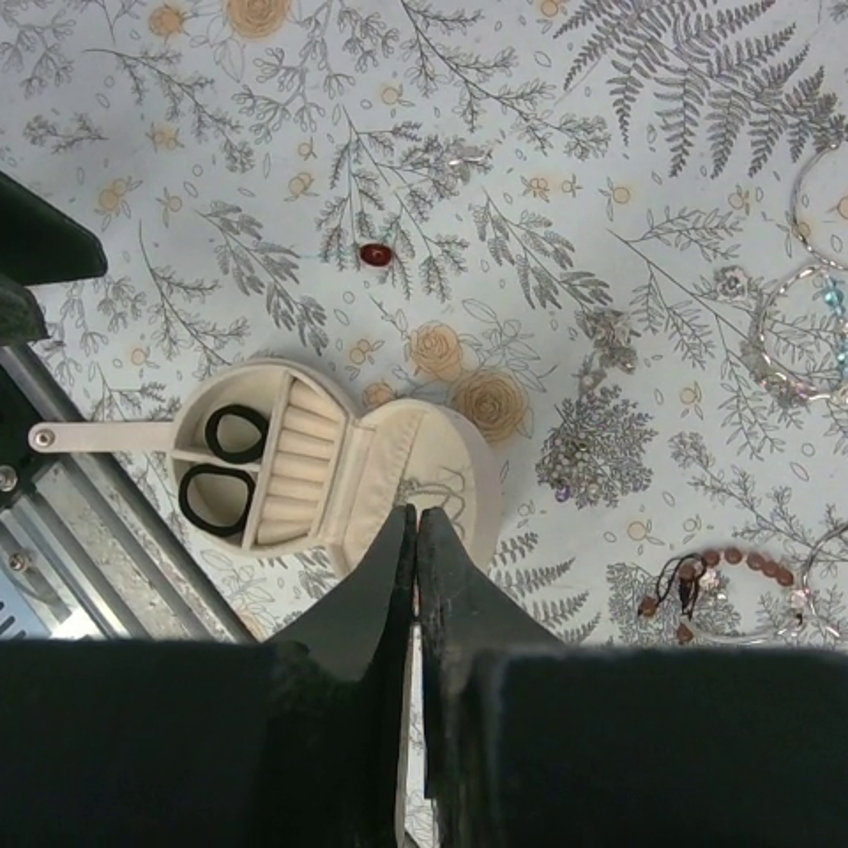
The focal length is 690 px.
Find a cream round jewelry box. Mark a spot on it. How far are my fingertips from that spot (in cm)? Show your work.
Where the fingertips would meet: at (420, 518), depth ≈ 14.9 cm
Cream round jewelry box: at (333, 472), depth ≈ 34.5 cm
Ahead = object depth - fingertip depth = 34.5 - 14.9 = 19.6 cm
Right of the fingertips ≈ -4.4 cm
Down from the fingertips ≈ 0.2 cm
Distance = sqrt(ahead^2 + right^2 + down^2) = sqrt(19.6^2 + (-4.4)^2 + 0.2^2) = 20.1 cm
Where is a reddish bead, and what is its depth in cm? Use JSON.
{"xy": [375, 255], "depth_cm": 36.6}
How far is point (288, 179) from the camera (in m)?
0.381
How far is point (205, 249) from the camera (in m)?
0.390
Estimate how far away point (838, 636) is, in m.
0.333
